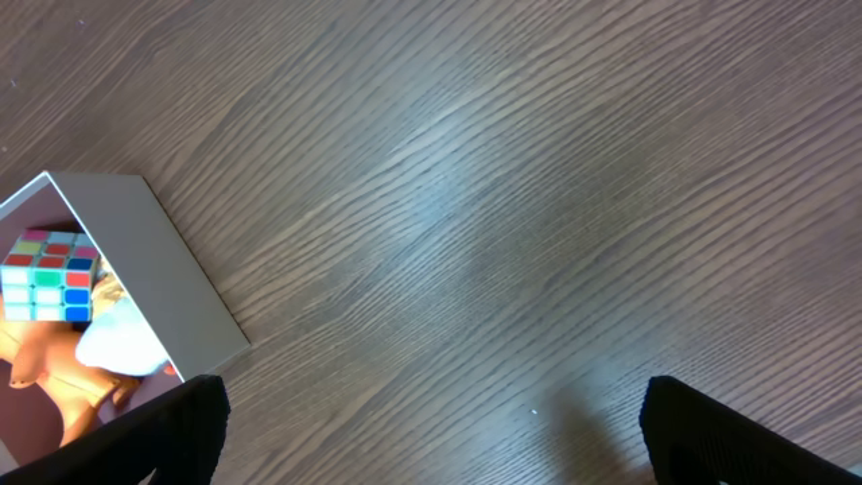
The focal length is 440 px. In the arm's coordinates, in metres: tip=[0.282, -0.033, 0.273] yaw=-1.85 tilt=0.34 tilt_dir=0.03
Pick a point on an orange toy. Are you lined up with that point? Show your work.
Orange toy: pixel (37, 342)
Going straight down, the gripper lands at: (463, 246)
Gap right in the picture ≈ -0.355 m
Gap up in the picture ≈ -0.080 m
Picture right, in the arm's axes = (cos(yaw), sin(yaw)) = (cos(-1.85), sin(-1.85)) = (-0.276, -0.961)
Picture up, in the arm's axes = (-sin(yaw), cos(yaw)) = (0.961, -0.276)
Move = gap right * picture right + gap up * picture up = -0.355 * (-0.276, -0.961) + (-0.080) * (0.961, -0.276) = (0.021, 0.363) m
Goal = tip + move = (0.282, -0.033) + (0.021, 0.363) = (0.303, 0.330) m
Length of the move = sqrt(0.021^2 + 0.363^2) = 0.364 m
Lined up (within 0.02 m)? 0.364 >= 0.02, so no
